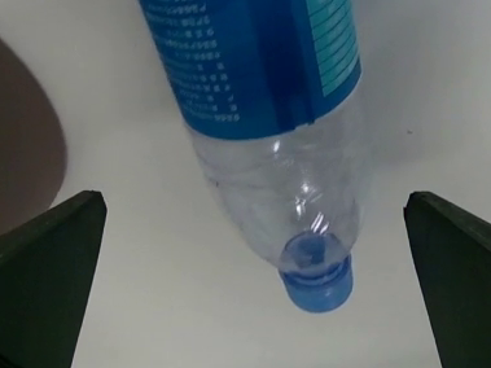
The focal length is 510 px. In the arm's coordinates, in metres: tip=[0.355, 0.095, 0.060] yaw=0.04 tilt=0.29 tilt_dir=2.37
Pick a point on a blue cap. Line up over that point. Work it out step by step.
Blue cap: at (316, 283)
Going straight down, the gripper lands at: (292, 68)
Offset right in the picture: about 0.019 m
Offset up in the picture: about -0.075 m
Picture right, in the arm's axes = (cos(yaw), sin(yaw)) = (cos(0.04), sin(0.04)) = (0.999, 0.040)
Picture up, in the arm's axes = (-sin(yaw), cos(yaw)) = (-0.040, 0.999)
Move = offset right * picture right + offset up * picture up = 0.019 * (0.999, 0.040) + (-0.075) * (-0.040, 0.999) = (0.022, -0.074) m
Target = tip + move = (0.355, 0.095) + (0.022, -0.074) = (0.377, 0.021) m
Distance to move = sqrt(0.022^2 + (-0.074)^2) = 0.077 m
Lined up before the move (within 0.02 m)? 0.077 >= 0.02, so no
